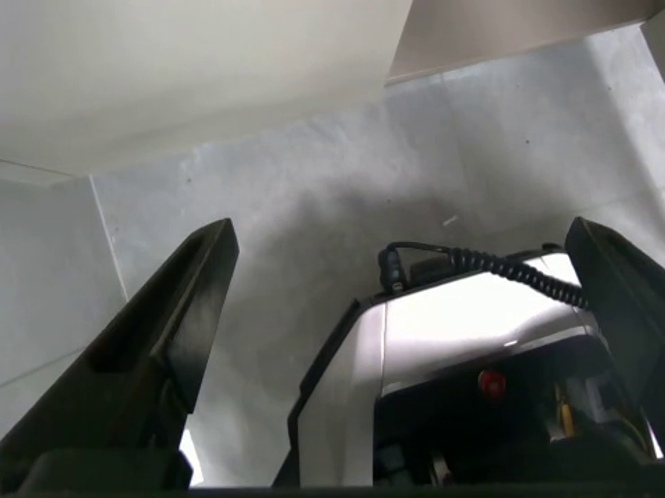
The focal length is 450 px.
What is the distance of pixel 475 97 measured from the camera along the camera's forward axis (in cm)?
66.9

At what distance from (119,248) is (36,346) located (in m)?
0.19

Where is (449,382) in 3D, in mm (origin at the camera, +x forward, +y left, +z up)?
(465, -123, -140)

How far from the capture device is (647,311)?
0.274 feet

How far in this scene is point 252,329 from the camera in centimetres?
69.6

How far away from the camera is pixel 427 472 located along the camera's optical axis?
49.3 centimetres

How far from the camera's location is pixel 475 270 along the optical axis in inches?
17.83

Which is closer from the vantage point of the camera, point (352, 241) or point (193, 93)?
point (193, 93)

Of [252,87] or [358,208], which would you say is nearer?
[252,87]

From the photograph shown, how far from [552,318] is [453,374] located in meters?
0.12

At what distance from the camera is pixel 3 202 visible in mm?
521

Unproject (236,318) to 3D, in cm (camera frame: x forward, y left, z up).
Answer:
(69.1, 14.1, -10.4)

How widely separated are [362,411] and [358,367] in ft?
0.16

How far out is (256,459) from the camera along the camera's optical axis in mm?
731

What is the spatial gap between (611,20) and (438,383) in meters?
0.53

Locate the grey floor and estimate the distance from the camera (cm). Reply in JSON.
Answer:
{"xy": [276, 180], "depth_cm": 66.7}

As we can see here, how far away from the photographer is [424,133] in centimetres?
67.2

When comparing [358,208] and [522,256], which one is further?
[358,208]
